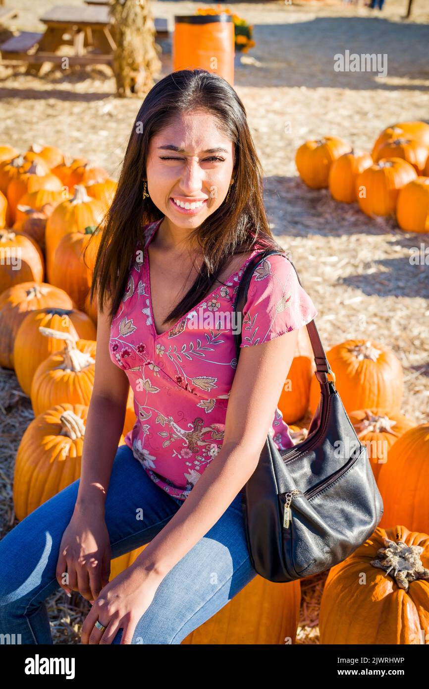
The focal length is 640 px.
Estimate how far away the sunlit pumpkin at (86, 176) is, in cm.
511.3
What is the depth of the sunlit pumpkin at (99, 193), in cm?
473.4
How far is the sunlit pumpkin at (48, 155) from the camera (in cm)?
582.8
